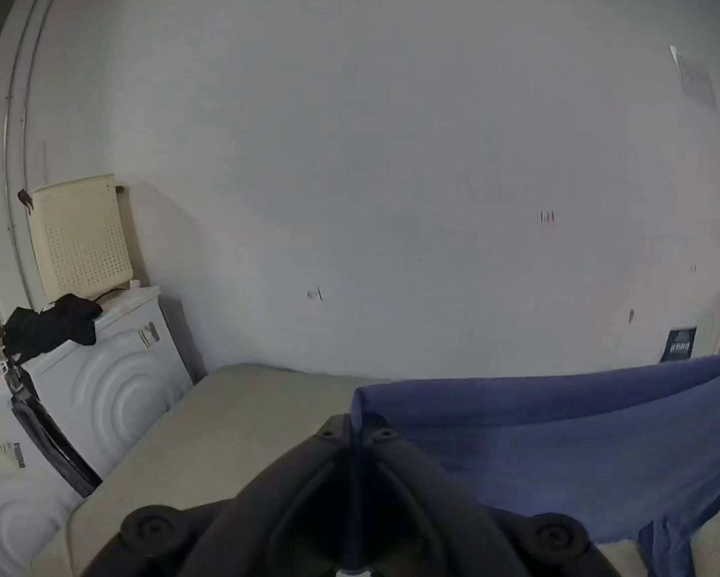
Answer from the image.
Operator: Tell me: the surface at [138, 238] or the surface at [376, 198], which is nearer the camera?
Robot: Of the surface at [138, 238] and the surface at [376, 198], the one in front from the camera's view is the surface at [376, 198].
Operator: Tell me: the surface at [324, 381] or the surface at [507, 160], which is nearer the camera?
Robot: Of the surface at [324, 381] and the surface at [507, 160], the one in front from the camera's view is the surface at [507, 160].
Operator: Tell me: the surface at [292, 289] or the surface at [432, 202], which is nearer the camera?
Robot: Of the surface at [292, 289] and the surface at [432, 202], the one in front from the camera's view is the surface at [432, 202].
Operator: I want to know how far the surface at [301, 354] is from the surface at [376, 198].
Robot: From the surface at [301, 354] to the surface at [376, 198] it is 0.557m.
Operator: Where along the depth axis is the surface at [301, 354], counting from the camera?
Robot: The picture puts the surface at [301, 354] at a depth of 0.914m.
